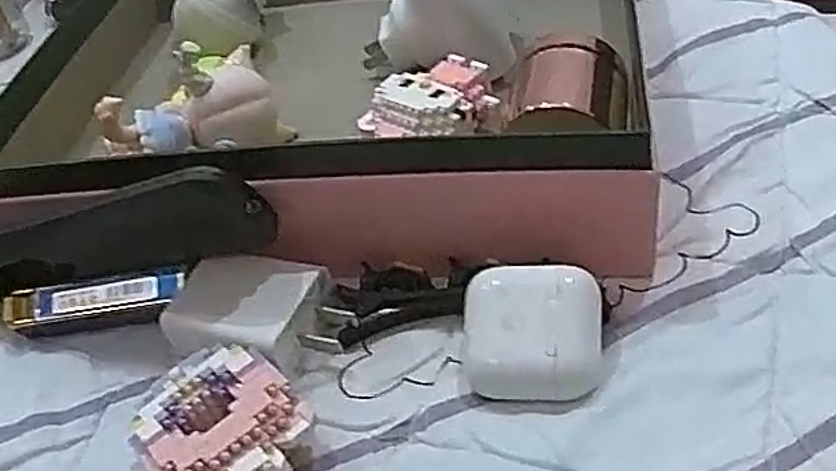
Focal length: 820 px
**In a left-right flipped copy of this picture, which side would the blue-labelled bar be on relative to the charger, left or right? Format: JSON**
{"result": "right"}

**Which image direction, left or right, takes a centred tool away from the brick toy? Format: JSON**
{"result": "right"}

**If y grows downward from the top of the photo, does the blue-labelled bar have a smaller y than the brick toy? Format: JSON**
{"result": "yes"}

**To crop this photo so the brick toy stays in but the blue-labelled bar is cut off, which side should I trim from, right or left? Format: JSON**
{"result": "left"}

